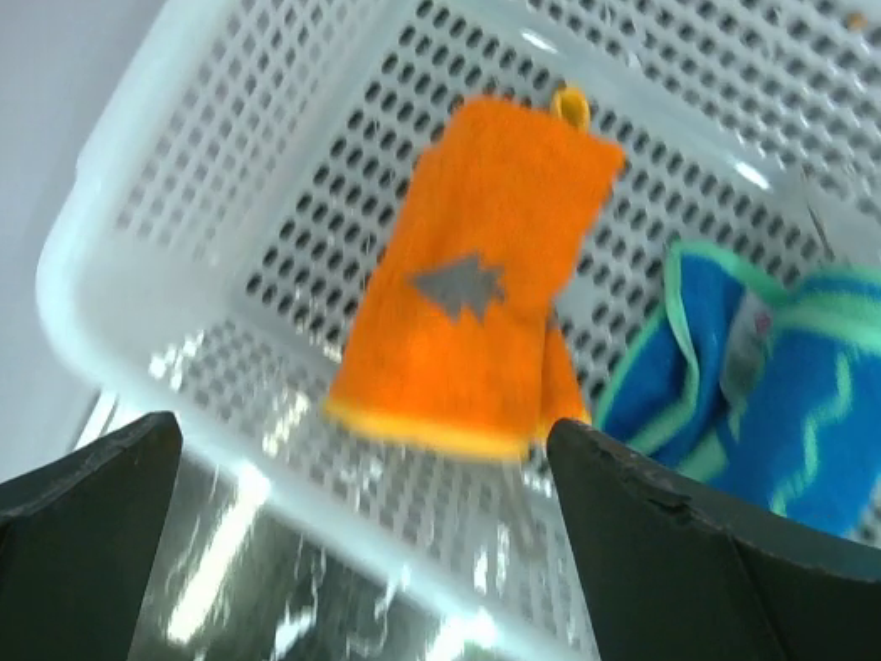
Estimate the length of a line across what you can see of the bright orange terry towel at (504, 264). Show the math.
Actual span ~ 13.9 cm
Opposite edges: (438, 450), (557, 119)
Span in pixels = sqrt((557 - 438)**2 + (450 - 119)**2) = 352 px
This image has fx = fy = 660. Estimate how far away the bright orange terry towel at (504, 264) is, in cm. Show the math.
Depth = focal length * actual span / span in pixels = 660 * 13.9 / 352 = 26.1 cm
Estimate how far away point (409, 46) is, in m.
0.315
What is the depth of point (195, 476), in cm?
34.4
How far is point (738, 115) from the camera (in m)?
0.305
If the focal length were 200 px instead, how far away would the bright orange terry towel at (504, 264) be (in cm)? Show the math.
Depth = focal length * actual span / span in pixels = 200 * 13.9 / 352 = 7.9 cm
